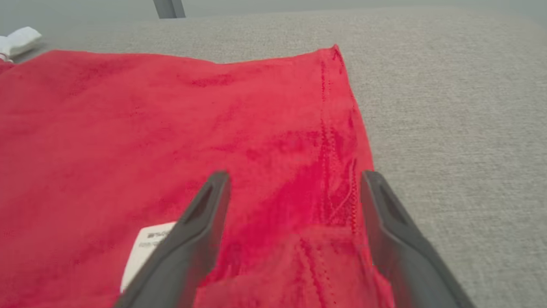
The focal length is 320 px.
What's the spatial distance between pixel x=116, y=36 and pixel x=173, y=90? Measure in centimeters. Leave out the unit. 14.5
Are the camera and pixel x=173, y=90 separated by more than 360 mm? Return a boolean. False
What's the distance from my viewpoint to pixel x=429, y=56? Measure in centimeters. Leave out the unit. 23.7
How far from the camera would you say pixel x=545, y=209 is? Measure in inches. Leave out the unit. 5.4
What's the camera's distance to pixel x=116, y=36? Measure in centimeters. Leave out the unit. 30.0
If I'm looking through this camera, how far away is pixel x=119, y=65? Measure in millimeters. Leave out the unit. 218
